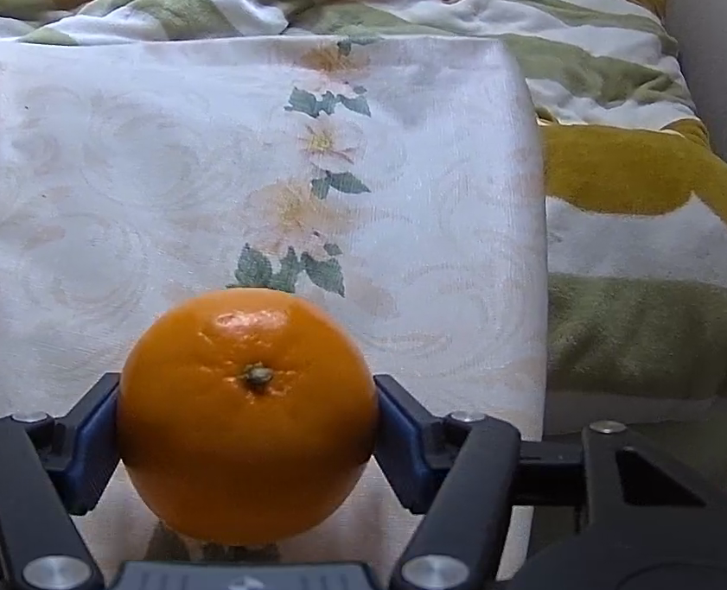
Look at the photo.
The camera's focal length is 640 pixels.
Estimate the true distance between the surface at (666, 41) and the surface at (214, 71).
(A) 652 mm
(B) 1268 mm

(A)

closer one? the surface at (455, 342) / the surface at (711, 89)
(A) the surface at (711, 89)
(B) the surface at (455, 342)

(B)

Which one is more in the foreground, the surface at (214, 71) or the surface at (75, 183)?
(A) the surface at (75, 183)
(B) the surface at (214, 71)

(A)

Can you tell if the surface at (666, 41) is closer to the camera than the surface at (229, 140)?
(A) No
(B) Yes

(A)

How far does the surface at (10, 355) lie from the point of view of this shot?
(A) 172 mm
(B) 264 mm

(A)

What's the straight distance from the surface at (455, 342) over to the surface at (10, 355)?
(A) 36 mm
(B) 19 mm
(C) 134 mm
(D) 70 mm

(C)

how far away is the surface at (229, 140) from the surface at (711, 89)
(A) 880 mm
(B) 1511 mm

(A)

